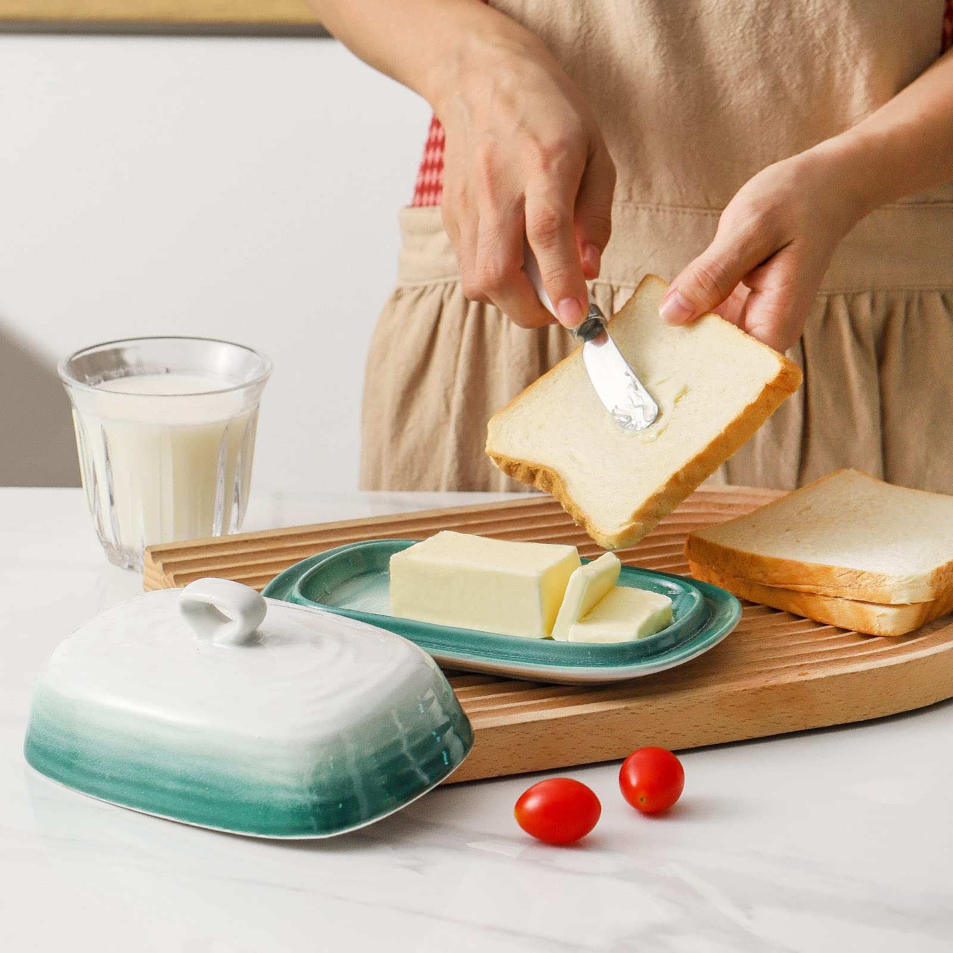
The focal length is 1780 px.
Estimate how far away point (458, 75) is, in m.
0.88
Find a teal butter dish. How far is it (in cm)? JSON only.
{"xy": [512, 654], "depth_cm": 67.2}
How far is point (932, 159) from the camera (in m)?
0.89
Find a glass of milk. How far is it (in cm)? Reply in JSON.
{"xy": [164, 436], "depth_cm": 81.6}
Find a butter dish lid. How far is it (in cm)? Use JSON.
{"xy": [245, 712], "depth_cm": 58.2}
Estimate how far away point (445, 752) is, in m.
0.61
